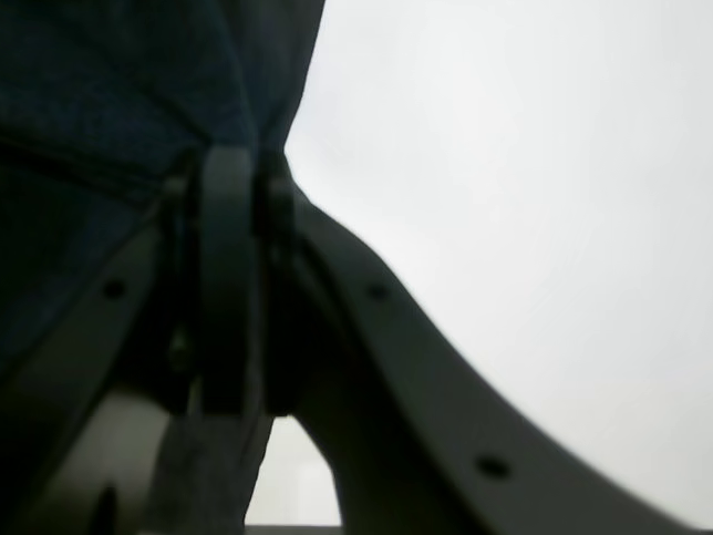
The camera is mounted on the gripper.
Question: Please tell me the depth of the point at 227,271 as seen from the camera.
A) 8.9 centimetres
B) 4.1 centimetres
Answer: A

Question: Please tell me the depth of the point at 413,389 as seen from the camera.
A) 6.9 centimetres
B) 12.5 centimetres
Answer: A

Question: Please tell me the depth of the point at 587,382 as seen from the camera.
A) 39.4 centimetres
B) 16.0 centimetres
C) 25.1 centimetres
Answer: C

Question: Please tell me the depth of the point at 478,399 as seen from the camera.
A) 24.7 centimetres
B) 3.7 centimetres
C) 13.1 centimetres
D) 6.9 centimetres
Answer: D

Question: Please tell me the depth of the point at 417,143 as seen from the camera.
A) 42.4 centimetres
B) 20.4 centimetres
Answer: B

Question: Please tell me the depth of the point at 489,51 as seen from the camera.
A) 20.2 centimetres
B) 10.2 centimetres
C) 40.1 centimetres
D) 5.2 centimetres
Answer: A

